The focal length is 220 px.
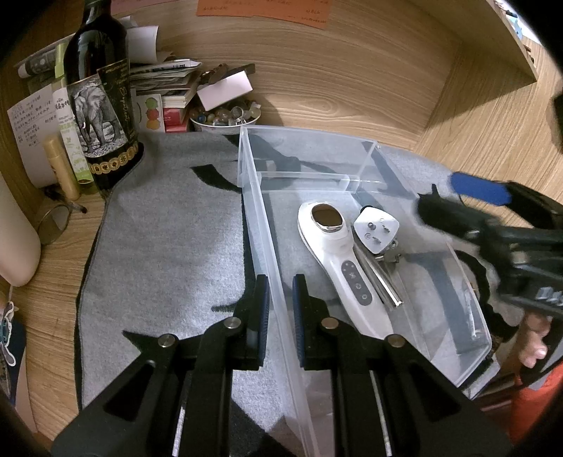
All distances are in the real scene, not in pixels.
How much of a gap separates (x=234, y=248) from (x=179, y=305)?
72mm

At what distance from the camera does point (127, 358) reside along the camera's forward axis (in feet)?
0.362

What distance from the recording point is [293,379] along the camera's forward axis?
0.078 m

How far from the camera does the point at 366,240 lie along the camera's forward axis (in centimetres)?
18.6

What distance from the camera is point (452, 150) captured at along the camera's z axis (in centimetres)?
34.5

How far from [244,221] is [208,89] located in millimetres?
193

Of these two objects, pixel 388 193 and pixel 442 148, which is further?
pixel 442 148

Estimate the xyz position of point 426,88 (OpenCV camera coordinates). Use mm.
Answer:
(330, -312, 327)

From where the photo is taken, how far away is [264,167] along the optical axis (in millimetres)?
230

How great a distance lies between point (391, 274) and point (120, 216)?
11.68 inches

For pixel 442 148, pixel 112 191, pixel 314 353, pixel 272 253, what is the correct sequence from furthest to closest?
pixel 442 148, pixel 112 191, pixel 272 253, pixel 314 353

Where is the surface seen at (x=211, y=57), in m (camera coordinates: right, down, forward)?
(-0.111, -0.273, 0.253)

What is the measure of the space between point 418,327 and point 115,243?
1.040 feet

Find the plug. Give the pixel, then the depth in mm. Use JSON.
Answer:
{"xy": [375, 229], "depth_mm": 183}

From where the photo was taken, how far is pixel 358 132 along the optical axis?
0.418 m

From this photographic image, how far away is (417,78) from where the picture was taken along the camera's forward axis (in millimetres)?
309

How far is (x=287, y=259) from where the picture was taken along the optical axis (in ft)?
0.644

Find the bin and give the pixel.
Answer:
[253, 211]

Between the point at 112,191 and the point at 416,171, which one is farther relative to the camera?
the point at 416,171
